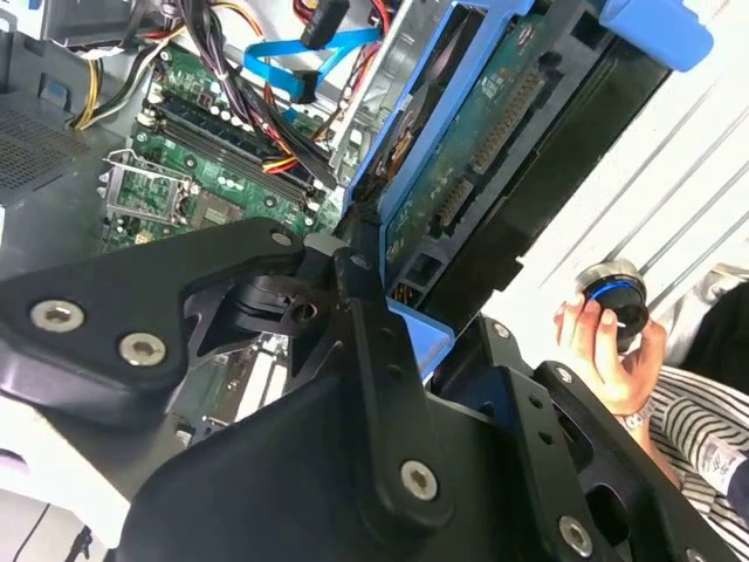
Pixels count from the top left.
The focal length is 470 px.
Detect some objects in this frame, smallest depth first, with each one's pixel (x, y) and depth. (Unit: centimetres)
blue flat cable: [666, 31]; 8.6 cm
blue flat cable: [343, 43]; 27.0 cm
black wire bundle: [204, 27]; 28.4 cm
black wire bundle: [142, 55]; 35.3 cm
green computer motherboard: [201, 169]; 40.3 cm

